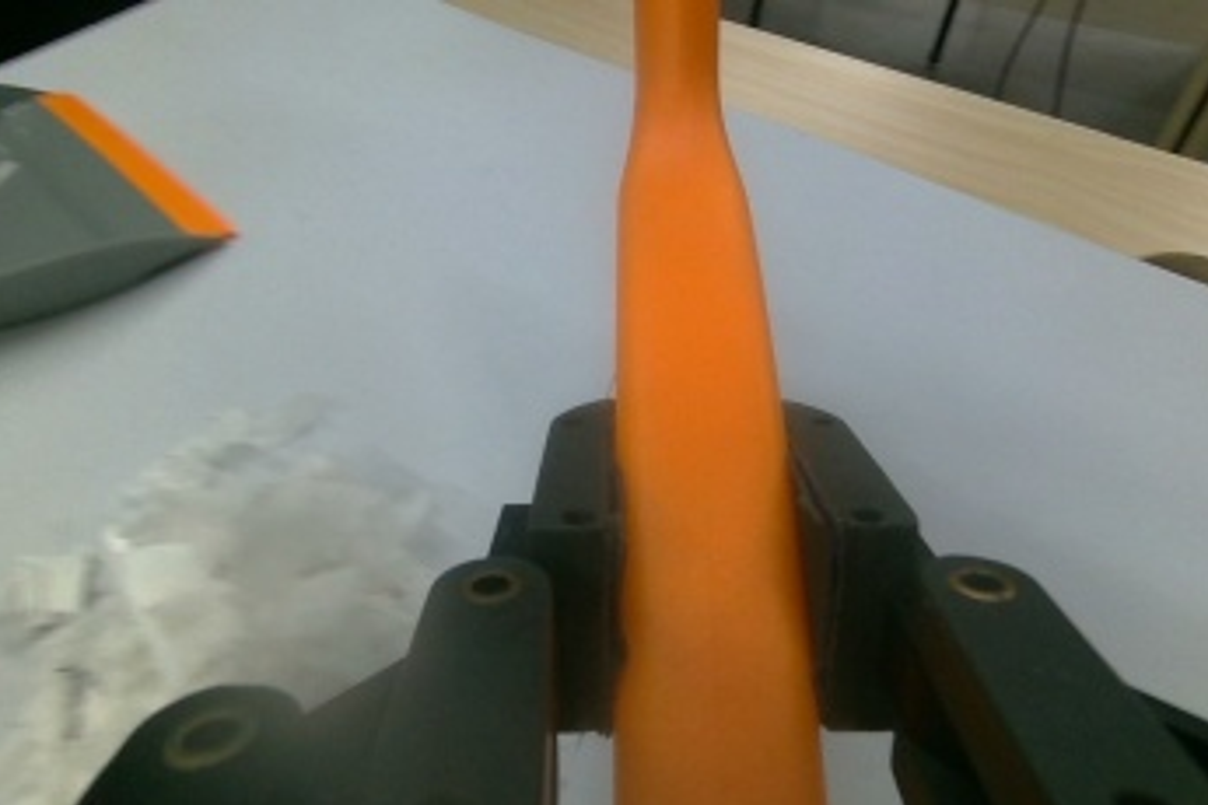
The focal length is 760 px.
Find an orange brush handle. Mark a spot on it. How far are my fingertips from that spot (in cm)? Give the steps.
Where the fingertips would meet: at (685, 463), depth ≈ 11.2 cm
Orange brush handle: at (716, 708), depth ≈ 7.5 cm
Forward = object depth - fingertip depth = 7.5 - 11.2 = -3.7 cm
Right of the fingertips ≈ 0.0 cm
Down from the fingertips ≈ 2.2 cm
Total distance = sqrt(forward^2 + right^2 + down^2) = sqrt((-3.7)^2 + 0.0^2 + 2.2^2) = 4.3 cm
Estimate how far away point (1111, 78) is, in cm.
120.6
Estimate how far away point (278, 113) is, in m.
0.36
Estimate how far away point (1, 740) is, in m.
0.18
